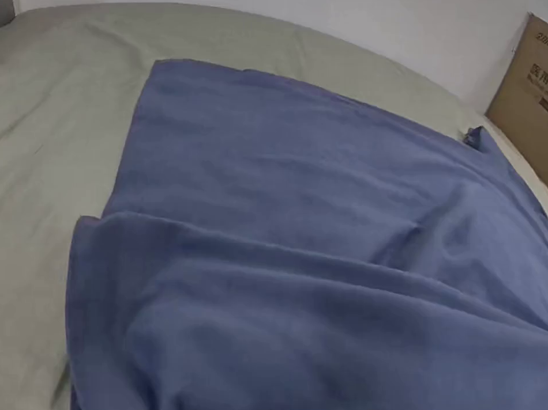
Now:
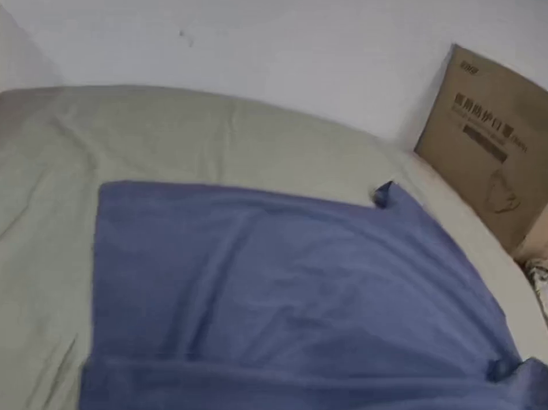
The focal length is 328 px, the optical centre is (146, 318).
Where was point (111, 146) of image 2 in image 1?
[159, 44]
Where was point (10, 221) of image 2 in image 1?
[20, 114]
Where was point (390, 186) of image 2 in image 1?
[481, 131]
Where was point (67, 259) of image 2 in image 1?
[97, 155]
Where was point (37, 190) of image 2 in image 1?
[60, 82]
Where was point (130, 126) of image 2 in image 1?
[181, 31]
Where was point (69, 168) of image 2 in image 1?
[105, 61]
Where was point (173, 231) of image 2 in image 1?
[254, 130]
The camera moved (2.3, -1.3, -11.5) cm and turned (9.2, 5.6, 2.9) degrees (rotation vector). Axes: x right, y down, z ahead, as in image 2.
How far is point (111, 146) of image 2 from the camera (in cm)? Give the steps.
Same point in image 1: (159, 44)
Lens distortion: too large to triangulate
Estimated depth ≈ 50.0 cm
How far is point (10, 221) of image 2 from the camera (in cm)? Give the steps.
Same point in image 1: (20, 114)
Lens distortion: too large to triangulate
Estimated depth ≈ 35.7 cm
